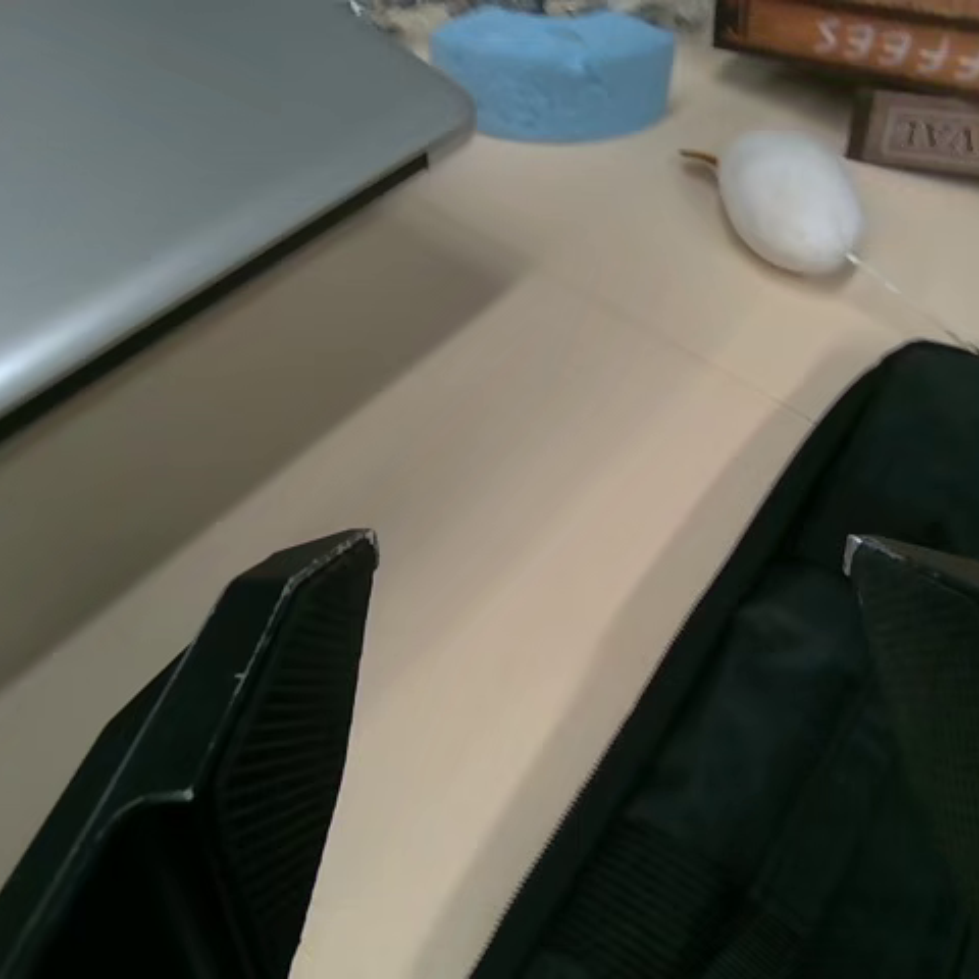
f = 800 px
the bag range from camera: 0.20 metres
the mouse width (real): 0.06 metres
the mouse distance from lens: 0.37 metres
